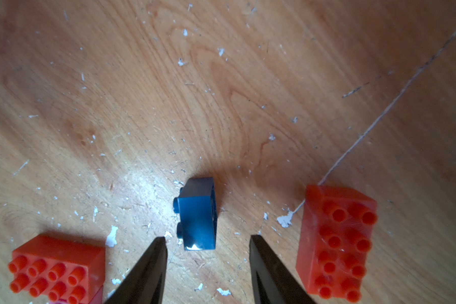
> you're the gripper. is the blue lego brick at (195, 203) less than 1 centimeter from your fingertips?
Nope
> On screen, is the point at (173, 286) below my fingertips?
Yep
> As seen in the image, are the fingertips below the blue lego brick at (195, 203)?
Yep
